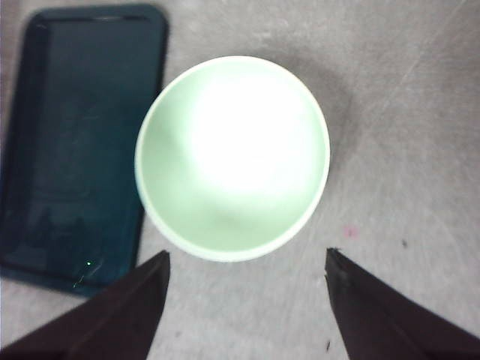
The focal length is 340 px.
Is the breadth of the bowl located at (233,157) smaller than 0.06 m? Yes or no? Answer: No
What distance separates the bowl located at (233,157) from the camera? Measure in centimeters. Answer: The bowl located at (233,157) sits about 28.5 cm away.
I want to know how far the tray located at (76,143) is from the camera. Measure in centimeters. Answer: 32.0 cm or so.
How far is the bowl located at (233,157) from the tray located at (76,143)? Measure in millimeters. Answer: I'd say 154 mm.
